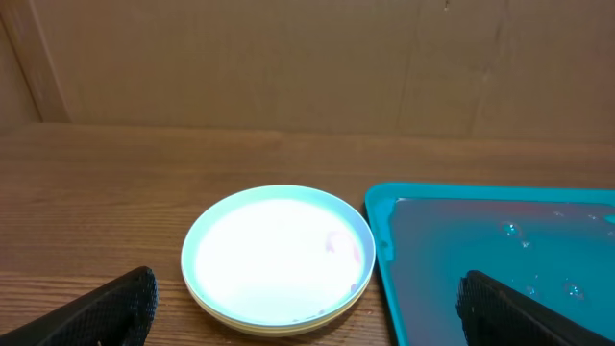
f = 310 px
1. The turquoise tray seen at column 526, row 234 sideways from the fingers: how far? [cm] Answer in JSON. Positive means right.
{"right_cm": 25.6}
2. Robot self-check: advance 40 cm in gripper direction; still short of the turquoise tray seen at column 526, row 234? Answer in JSON.
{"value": false}
